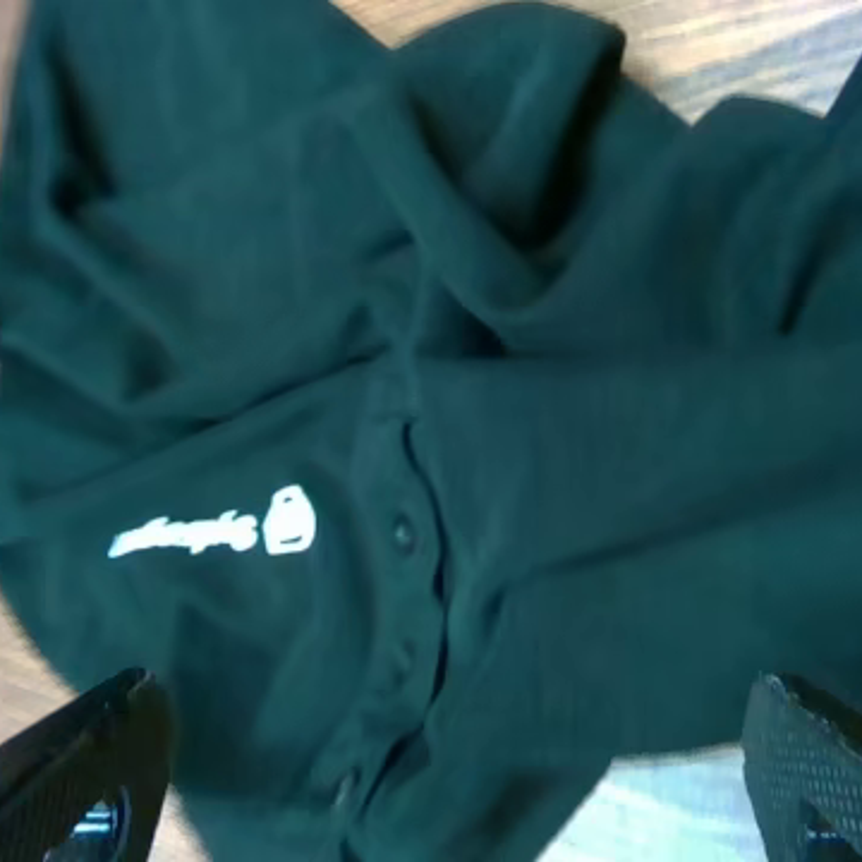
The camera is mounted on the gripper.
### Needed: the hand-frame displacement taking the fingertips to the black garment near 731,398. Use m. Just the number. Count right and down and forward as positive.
[+0.054, -0.013, +0.071]

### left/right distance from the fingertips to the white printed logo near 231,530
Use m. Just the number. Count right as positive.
-0.079

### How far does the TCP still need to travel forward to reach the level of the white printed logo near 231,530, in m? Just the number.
0.160

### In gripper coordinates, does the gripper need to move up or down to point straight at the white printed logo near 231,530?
down

